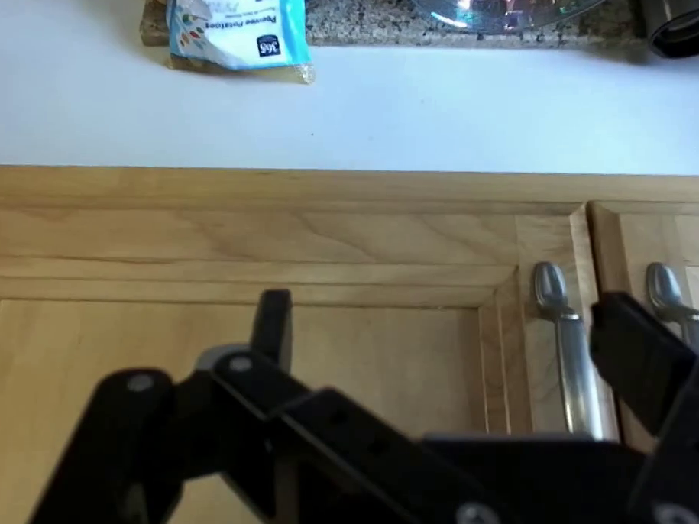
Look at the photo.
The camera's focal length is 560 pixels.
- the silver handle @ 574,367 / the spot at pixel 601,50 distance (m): 0.648
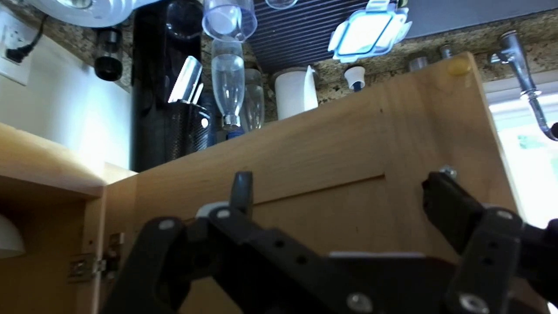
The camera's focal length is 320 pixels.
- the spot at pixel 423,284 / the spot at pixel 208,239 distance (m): 0.069
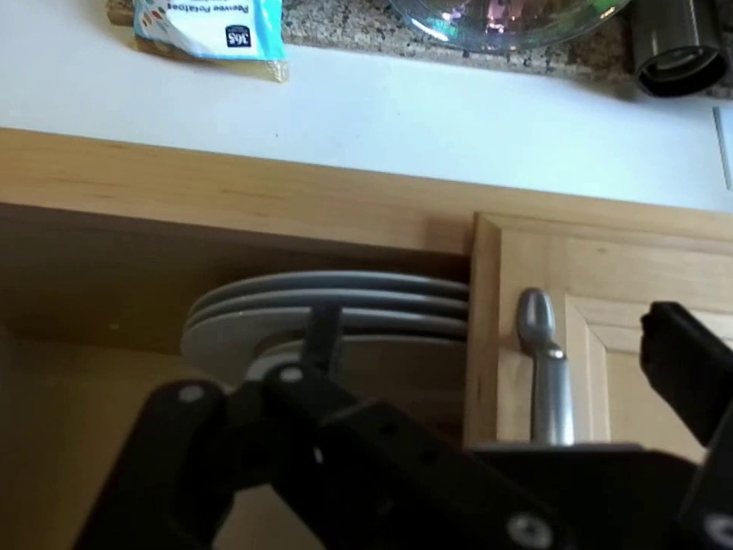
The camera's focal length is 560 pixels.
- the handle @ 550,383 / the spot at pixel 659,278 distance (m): 0.082
